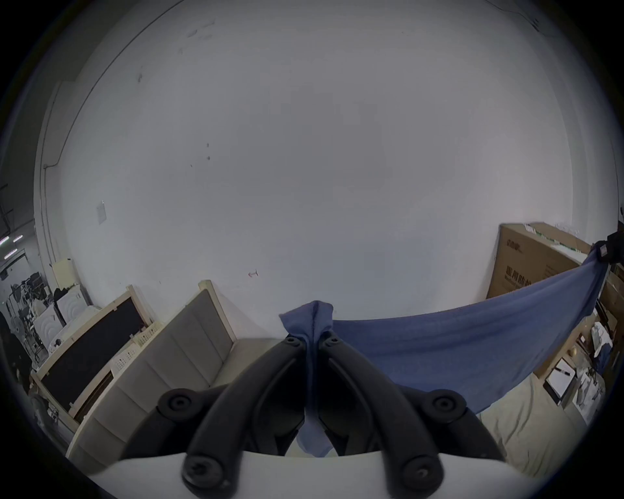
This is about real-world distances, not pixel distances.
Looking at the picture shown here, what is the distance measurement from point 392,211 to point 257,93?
70.8cm

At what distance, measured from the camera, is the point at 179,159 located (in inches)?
25.27

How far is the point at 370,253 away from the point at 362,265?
61mm

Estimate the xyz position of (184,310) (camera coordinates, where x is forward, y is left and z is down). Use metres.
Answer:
(0.636, 0.540, 0.253)

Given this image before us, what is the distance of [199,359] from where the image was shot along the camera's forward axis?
61.2cm

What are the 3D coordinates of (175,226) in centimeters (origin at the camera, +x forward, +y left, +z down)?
(75.7, 68.4, -12.1)

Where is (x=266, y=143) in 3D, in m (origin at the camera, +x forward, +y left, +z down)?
(0.608, 0.175, -0.403)

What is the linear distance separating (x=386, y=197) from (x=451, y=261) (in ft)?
1.455

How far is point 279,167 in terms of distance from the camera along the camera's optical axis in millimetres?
637

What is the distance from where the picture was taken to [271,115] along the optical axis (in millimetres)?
566

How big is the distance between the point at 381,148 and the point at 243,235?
2.117 feet

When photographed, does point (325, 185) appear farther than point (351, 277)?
No

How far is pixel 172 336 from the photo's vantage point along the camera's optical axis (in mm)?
519

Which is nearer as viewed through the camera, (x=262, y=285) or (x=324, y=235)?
(x=324, y=235)

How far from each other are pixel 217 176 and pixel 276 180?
0.857ft

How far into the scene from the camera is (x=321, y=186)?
65.0 cm

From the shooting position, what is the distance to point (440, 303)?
77.1cm

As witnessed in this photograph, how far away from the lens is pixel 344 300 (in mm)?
806

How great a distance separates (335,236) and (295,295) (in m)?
0.323

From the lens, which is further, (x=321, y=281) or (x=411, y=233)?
(x=321, y=281)

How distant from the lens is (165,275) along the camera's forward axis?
0.870m
